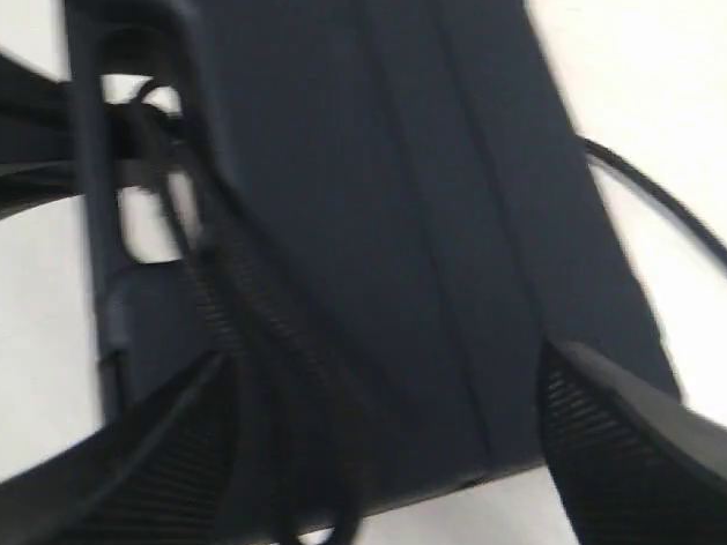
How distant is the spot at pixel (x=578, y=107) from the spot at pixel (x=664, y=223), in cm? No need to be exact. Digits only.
7

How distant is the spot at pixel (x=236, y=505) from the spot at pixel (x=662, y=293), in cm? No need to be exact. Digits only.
21

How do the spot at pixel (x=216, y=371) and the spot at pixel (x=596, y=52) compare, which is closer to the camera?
spot at pixel (x=216, y=371)

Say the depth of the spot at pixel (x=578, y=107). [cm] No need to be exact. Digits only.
29

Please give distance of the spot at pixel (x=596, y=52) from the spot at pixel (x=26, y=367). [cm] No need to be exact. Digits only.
37

